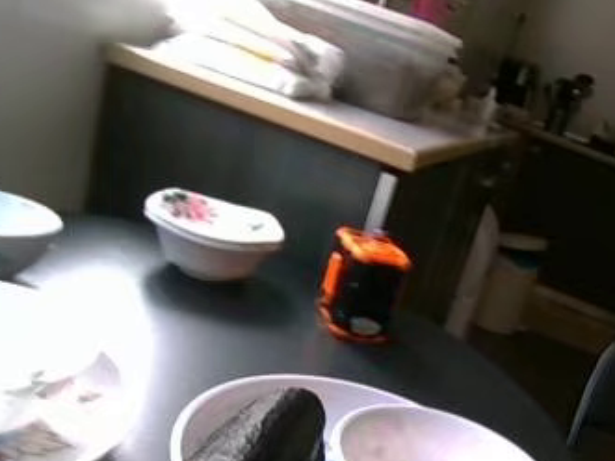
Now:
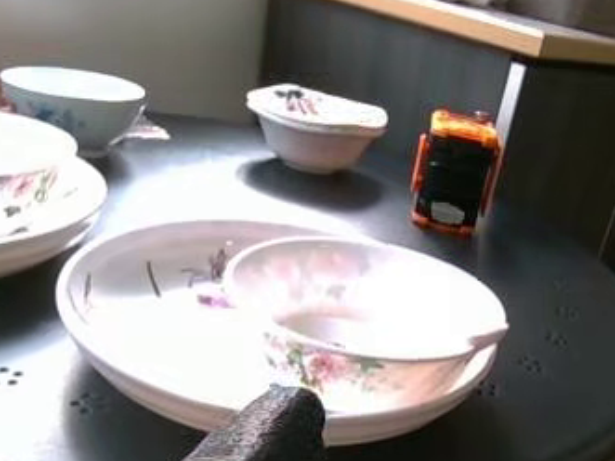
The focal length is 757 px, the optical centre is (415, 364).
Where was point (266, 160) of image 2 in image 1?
[162, 269]
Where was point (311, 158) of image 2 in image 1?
[216, 271]
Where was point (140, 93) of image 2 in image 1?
[55, 221]
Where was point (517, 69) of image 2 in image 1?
[387, 178]
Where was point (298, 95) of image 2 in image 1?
[182, 198]
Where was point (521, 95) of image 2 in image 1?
[392, 202]
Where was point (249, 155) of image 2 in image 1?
[141, 262]
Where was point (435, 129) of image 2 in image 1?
[355, 253]
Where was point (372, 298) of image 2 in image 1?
[412, 456]
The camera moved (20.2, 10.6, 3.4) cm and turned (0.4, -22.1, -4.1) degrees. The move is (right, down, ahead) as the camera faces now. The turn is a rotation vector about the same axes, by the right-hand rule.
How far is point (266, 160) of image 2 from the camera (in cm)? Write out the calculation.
In image 1: (162, 269)
Lens distortion: small
Corrected for the turn = (162, 269) rotated by (-0.4, 22.1, 4.1) degrees = (470, 272)
Disparity in x = 470 - 266 = 204 px
Pixels from centre = 470 - 415 = 55 px
Depth = (focal length * move right - pixels from centre * move ahead) / disparity = (757 * 20.2 - 55 * 3.4) / 204 = (15291.4 - 187) / 204 = 15104.4 / 204 = 74.0 cm
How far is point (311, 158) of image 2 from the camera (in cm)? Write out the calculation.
In image 1: (216, 271)
Lens distortion: small
Corrected for the turn = (216, 271) rotated by (-0.4, 22.1, 4.1) degrees = (520, 275)
Disparity in x = 520 - 311 = 209 px
Pixels from centre = 520 - 415 = 105 px
Depth = (focal length * move right - pixels from centre * move ahead) / disparity = (757 * 20.2 - 105 * 3.4) / 209 = (15291.4 - 357) / 209 = 14934.4 / 209 = 71.5 cm
